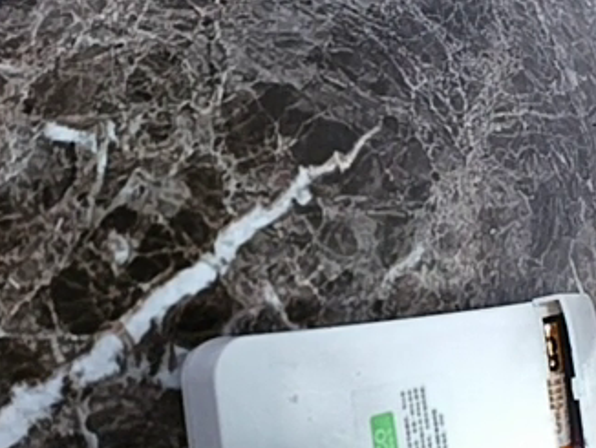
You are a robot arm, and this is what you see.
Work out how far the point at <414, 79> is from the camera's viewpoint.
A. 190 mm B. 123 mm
A
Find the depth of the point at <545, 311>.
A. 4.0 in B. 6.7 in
B
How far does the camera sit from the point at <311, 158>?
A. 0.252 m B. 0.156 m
B
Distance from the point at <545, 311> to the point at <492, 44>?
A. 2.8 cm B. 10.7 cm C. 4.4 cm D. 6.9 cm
B
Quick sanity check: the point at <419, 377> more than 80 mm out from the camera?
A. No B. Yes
B
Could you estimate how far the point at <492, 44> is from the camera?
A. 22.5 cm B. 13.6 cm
A
